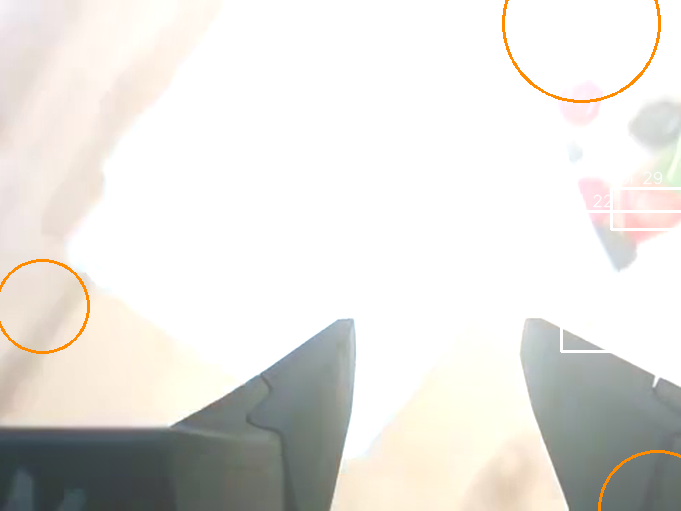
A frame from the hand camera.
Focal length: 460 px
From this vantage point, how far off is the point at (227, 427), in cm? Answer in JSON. {"estimate_cm": 6.0}
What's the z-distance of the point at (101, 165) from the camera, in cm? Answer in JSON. {"estimate_cm": 27.7}
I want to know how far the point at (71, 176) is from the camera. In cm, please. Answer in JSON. {"estimate_cm": 27.9}
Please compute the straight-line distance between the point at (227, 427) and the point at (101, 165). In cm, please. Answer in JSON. {"estimate_cm": 26.0}
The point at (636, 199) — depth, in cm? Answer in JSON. {"estimate_cm": 20.3}
